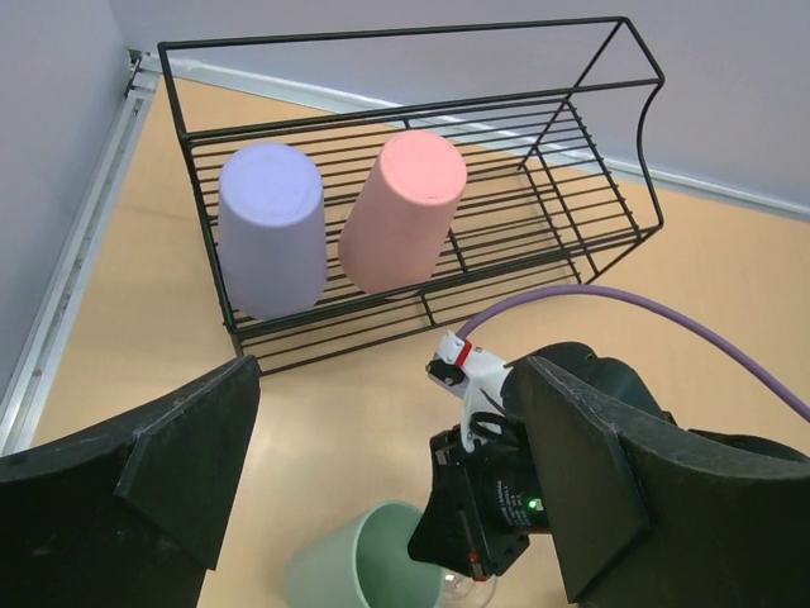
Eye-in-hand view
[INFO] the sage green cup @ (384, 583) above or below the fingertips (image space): below
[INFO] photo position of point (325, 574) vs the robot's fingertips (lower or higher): lower
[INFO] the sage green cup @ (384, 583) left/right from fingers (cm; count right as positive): -1.5
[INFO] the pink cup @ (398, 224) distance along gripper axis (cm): 17.3
